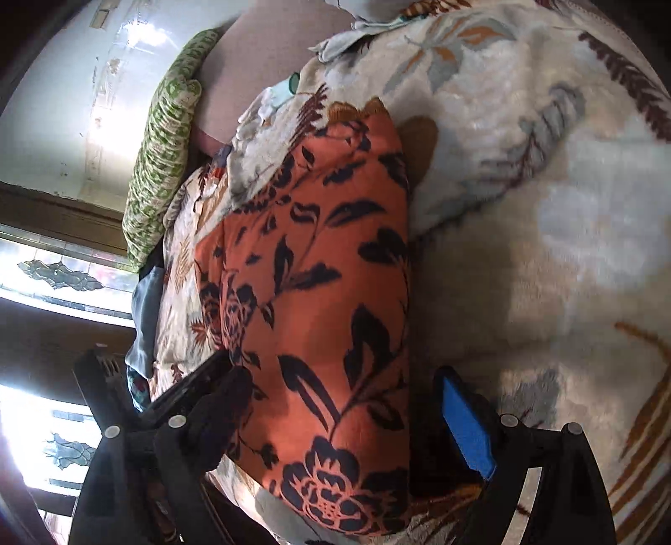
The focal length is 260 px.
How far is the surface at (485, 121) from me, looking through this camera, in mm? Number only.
131
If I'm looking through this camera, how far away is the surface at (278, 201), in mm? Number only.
181
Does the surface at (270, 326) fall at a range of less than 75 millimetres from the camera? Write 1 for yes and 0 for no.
0
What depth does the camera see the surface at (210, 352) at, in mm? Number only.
320
